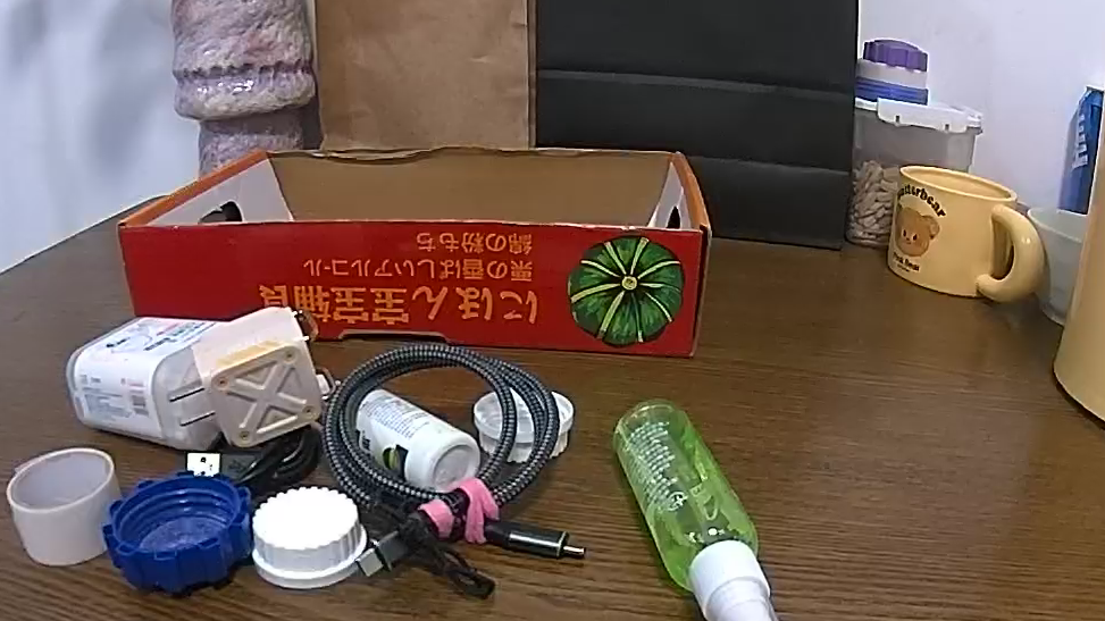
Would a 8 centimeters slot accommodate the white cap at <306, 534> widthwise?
Yes
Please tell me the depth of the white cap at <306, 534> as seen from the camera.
Roughly 28.2 centimeters
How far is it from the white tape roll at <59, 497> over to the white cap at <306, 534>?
Roughly 11.4 centimeters
